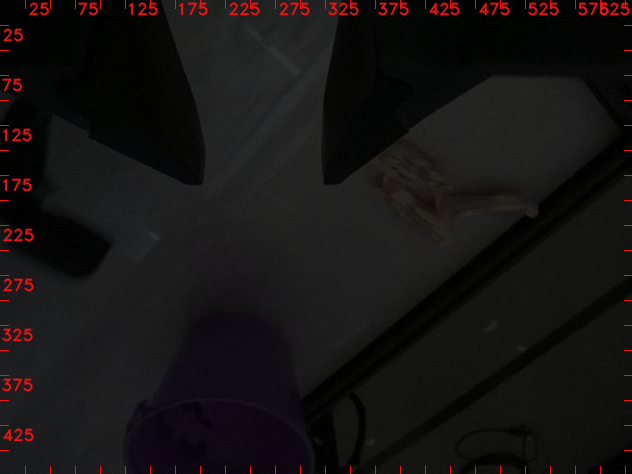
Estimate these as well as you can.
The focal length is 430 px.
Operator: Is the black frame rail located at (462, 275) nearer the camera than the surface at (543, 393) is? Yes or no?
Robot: Yes
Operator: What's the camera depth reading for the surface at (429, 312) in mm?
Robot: The camera is 401 millimeters from the surface at (429, 312).
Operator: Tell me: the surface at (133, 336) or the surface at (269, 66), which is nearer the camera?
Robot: The surface at (269, 66) is nearer.
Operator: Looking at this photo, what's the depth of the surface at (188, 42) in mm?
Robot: Close to 294 millimeters.
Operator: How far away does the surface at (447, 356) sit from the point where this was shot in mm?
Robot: Somewhere near 1604 millimeters.
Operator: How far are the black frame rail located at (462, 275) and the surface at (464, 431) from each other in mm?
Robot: About 1700 millimeters, straight-line.
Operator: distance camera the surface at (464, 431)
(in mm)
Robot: Maybe 1819 millimeters.
